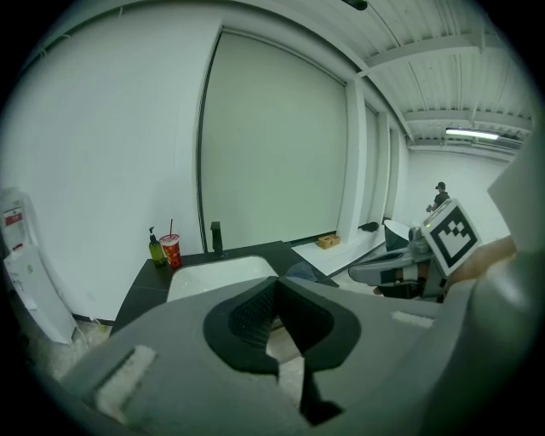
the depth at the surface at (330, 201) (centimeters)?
137.1 centimetres
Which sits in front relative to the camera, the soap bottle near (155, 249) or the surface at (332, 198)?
the soap bottle near (155, 249)
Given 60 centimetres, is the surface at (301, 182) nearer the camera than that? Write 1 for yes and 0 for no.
0
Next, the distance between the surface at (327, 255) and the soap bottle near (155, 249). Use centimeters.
138.4 centimetres
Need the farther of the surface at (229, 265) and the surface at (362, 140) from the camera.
the surface at (362, 140)
